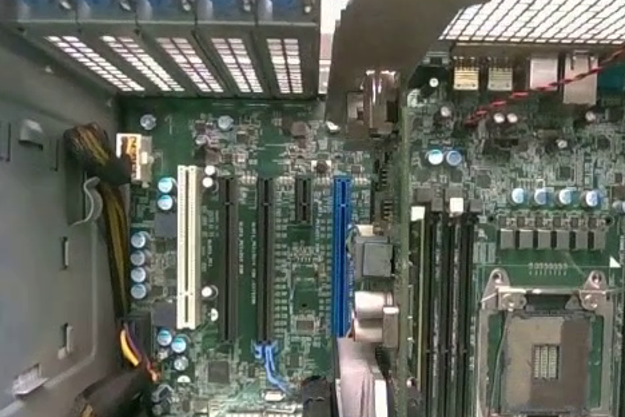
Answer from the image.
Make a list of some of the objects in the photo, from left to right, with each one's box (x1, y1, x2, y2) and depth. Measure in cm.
black cable bundle: [64, 123, 131, 318]; 21.6 cm
blue cable: [254, 342, 288, 393]; 27.9 cm

